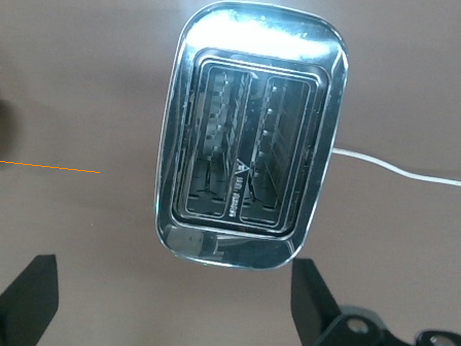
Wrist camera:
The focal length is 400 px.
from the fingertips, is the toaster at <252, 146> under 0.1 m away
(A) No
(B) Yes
A
